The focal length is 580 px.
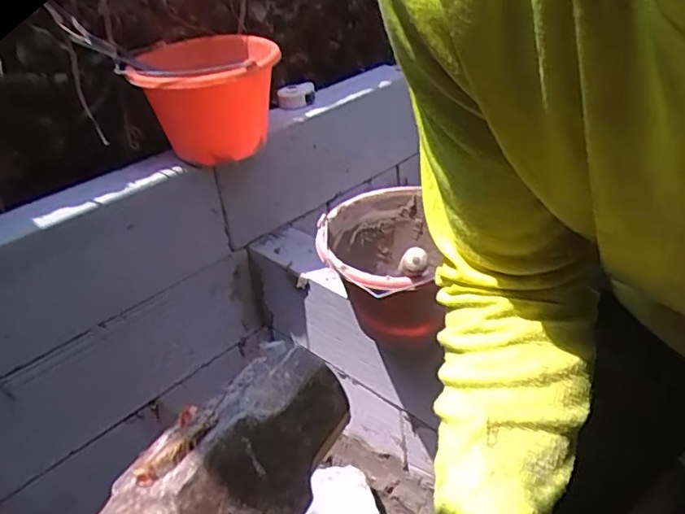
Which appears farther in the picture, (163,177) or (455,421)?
(163,177)

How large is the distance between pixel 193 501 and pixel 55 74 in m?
0.979

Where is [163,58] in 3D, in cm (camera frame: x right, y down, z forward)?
(-32.1, -35.7, 104.6)

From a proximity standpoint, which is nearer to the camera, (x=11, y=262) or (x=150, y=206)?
(x=11, y=262)

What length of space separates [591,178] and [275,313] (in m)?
1.000

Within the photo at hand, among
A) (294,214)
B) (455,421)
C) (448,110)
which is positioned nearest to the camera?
(448,110)

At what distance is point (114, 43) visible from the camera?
964mm

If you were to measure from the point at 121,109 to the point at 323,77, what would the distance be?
0.492 meters

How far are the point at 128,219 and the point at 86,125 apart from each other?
17.3cm

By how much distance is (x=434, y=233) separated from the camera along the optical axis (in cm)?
37.8

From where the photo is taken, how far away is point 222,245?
1.112 meters

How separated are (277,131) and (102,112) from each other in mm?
329

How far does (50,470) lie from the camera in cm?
99.3

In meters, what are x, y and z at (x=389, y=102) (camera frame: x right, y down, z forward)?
(0.113, -0.372, 1.403)

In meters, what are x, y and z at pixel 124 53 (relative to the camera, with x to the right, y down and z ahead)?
(-0.367, -0.344, 0.982)

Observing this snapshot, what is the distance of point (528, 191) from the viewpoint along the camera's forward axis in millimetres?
307

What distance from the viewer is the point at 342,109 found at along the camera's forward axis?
4.203 feet

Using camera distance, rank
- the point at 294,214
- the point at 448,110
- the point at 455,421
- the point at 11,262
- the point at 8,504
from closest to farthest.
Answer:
the point at 448,110 < the point at 455,421 < the point at 11,262 < the point at 8,504 < the point at 294,214

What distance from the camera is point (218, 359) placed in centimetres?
116.9

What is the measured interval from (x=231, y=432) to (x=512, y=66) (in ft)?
0.621

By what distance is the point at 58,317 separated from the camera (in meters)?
0.915

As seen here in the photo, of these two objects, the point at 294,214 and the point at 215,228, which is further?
the point at 294,214

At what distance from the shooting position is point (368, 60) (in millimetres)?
1430
